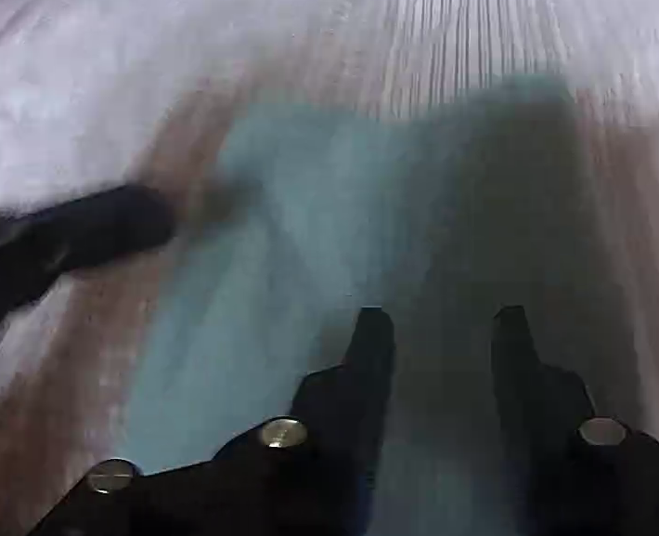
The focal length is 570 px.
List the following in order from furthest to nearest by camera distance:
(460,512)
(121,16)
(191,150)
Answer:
(121,16) → (191,150) → (460,512)

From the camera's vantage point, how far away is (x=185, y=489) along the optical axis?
0.255 ft

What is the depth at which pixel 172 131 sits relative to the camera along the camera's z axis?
0.355 meters

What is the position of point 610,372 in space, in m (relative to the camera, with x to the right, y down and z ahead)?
(0.099, 0.041, 0.188)

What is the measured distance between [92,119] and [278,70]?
153 mm

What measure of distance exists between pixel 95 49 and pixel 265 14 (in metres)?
0.181

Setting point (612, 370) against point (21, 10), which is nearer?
point (612, 370)

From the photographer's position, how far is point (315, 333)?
0.766 ft

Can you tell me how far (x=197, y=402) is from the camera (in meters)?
0.230

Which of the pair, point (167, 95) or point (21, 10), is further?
point (21, 10)

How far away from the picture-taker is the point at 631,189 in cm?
23.0

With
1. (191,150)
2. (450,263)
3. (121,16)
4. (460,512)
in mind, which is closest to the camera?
(460,512)

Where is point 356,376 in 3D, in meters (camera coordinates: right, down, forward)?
(0.004, 0.019, 0.099)

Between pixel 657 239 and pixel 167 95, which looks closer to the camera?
pixel 657 239

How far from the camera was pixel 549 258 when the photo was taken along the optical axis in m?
0.223

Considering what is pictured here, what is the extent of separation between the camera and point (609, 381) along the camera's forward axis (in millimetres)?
186

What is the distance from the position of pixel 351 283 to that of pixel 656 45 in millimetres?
229

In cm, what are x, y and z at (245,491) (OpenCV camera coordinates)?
(-1.2, 3.1, 7.4)

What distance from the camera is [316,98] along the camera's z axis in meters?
0.333

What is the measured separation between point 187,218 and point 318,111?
0.318 ft

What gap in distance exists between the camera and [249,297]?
0.254 metres

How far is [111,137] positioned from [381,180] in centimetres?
21.0

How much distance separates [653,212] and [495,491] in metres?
0.140
